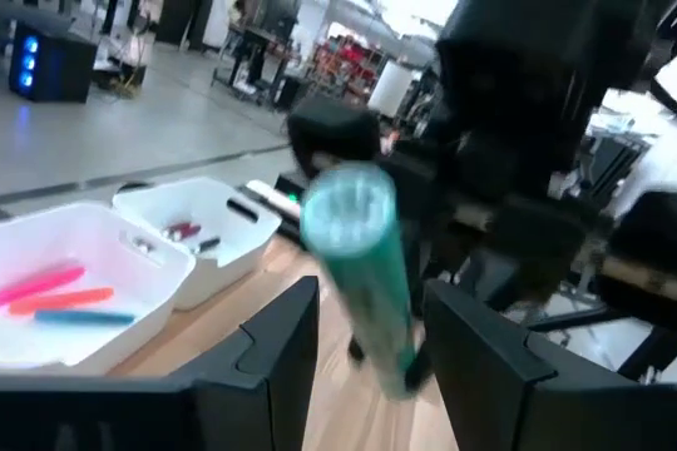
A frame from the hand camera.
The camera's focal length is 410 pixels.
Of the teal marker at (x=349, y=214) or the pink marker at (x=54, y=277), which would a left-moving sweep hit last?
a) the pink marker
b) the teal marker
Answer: a
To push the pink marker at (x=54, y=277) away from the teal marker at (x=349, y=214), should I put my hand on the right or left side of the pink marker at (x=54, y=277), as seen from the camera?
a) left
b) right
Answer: b
